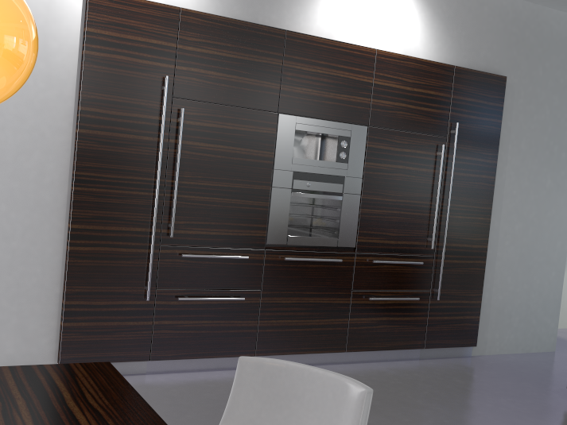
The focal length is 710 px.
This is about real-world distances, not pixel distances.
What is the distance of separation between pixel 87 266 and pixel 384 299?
2.38 m

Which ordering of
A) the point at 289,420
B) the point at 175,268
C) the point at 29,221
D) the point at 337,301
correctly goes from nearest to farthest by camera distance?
the point at 289,420 < the point at 29,221 < the point at 175,268 < the point at 337,301

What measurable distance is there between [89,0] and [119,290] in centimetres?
186

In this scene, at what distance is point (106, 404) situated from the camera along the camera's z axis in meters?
1.92

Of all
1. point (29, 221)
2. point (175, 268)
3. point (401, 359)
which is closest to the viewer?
point (29, 221)

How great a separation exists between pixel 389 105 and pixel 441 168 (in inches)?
28.4

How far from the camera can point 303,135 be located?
5.53 m

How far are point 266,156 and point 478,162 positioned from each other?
204 centimetres

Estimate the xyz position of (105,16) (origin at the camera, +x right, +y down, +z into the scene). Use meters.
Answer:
(-1.13, -1.24, 4.49)

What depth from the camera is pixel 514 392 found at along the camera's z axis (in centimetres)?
525

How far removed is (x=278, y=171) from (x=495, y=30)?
96.8 inches

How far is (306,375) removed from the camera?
7.87ft

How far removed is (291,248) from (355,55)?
1554 mm

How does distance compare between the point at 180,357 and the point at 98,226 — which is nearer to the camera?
the point at 98,226

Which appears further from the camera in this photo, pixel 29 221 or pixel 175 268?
pixel 175 268

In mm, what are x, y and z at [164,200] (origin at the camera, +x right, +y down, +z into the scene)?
(-805, -81, 4776)

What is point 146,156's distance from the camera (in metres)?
4.69

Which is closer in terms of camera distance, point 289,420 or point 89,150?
point 289,420

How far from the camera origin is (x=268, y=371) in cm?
245

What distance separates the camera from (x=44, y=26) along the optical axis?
438cm

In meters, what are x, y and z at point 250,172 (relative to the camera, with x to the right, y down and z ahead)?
(-0.24, -0.28, 5.06)

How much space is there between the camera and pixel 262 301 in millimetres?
5194

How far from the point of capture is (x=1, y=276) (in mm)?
4396
